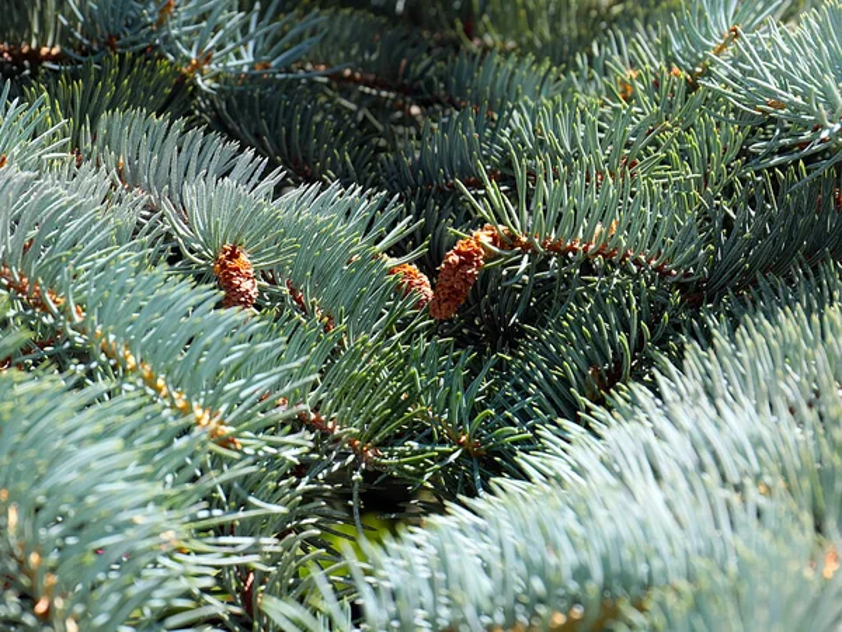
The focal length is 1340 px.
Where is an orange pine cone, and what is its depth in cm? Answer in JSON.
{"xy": [462, 271], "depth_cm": 34.4}
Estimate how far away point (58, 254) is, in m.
0.307
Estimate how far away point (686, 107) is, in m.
0.376
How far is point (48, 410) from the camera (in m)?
0.281
